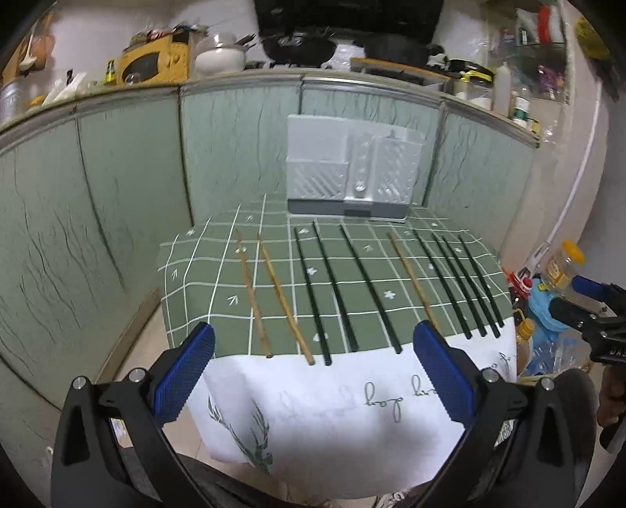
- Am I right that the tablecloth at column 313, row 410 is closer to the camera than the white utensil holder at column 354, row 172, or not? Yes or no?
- yes
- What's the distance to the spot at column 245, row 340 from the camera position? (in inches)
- 8.9 inches
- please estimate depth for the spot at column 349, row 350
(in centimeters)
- 23.0 centimeters
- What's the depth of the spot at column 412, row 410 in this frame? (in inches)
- 6.8 inches
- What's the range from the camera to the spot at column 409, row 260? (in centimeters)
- 35.7 centimeters
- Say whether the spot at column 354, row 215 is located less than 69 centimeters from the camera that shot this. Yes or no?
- yes
